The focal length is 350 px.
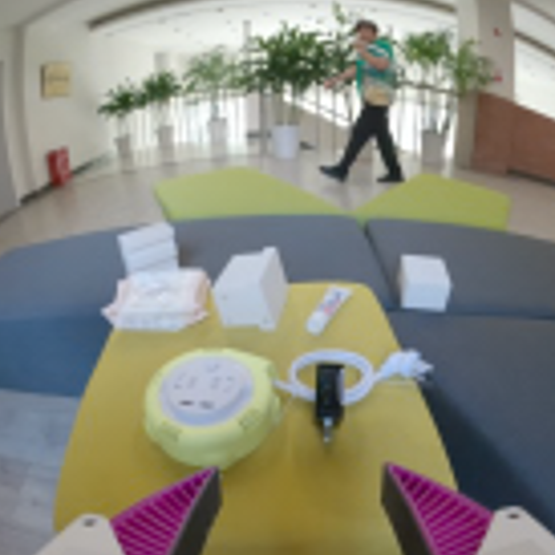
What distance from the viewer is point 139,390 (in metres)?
0.39

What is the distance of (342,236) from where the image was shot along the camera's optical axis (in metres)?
0.88

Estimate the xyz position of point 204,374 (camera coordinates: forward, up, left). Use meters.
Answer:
(0.349, -0.098, 0.076)

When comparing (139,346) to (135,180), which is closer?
(139,346)

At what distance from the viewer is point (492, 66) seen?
10.930 feet

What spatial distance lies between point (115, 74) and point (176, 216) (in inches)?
249.66

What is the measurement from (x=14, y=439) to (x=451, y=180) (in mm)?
2059

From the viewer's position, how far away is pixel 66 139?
454.1 centimetres

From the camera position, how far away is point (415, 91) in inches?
165.29

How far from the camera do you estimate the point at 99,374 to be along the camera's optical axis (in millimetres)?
422

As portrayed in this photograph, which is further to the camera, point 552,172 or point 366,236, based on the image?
point 552,172

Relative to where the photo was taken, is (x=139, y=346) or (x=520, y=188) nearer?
(x=139, y=346)

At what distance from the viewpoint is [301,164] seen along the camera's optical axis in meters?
3.71

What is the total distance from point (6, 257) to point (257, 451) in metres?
1.23

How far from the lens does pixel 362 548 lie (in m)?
0.24

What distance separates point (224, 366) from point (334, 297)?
0.706 feet

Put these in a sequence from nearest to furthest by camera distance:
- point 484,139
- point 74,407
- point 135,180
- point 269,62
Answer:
point 74,407 → point 269,62 → point 135,180 → point 484,139

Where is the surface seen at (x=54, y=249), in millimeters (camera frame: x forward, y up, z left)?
(975, 120, 714)

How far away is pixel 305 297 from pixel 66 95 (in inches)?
233.40

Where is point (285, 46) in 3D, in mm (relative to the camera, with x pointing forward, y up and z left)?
(3300, 2600, -55)

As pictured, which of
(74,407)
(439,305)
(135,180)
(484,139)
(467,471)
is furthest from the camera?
(484,139)

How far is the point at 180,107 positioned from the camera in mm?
5451

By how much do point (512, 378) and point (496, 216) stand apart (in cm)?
93.2
